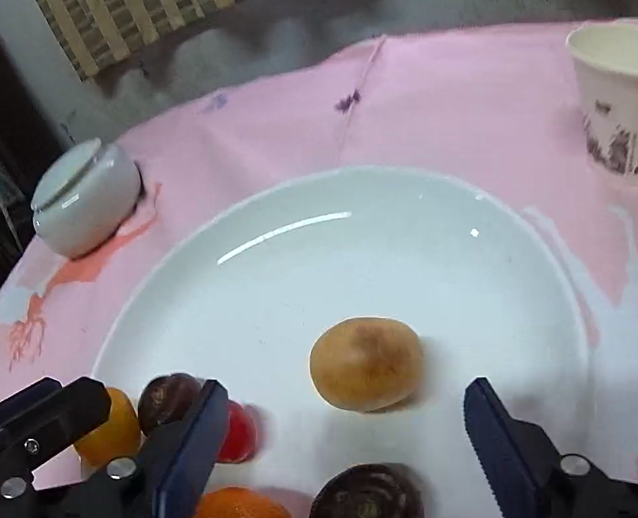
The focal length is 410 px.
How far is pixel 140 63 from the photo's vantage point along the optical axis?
970 millimetres

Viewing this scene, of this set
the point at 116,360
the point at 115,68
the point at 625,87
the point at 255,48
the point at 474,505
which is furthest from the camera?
the point at 115,68

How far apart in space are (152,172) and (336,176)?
268 millimetres

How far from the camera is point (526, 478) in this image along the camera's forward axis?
0.066 meters

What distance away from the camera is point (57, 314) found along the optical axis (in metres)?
0.335

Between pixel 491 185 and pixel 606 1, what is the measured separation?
2.535ft

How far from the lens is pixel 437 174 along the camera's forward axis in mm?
211

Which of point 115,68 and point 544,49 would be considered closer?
point 544,49

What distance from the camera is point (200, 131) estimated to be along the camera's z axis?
0.436 metres

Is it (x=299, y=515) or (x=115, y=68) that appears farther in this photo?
(x=115, y=68)

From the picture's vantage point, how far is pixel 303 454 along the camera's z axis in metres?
0.166

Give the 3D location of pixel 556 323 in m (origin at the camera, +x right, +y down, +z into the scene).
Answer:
(0.092, 0.024, 0.138)

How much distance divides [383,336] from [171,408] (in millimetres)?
110

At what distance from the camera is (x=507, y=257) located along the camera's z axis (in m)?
0.172

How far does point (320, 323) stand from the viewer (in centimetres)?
21.0

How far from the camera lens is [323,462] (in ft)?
0.525

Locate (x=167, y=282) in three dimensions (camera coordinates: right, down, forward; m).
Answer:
(-0.099, 0.014, 0.252)

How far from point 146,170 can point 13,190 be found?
1.182 meters

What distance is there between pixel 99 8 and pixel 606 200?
3.494 feet

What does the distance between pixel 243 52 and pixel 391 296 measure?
0.908 m

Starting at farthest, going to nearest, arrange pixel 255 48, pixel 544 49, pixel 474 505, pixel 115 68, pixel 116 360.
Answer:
pixel 115 68 > pixel 255 48 > pixel 544 49 > pixel 116 360 > pixel 474 505

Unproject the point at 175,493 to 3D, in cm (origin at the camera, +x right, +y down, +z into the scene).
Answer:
(-3.1, 4.9, 7.2)

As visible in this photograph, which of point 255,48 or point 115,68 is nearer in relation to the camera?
point 255,48
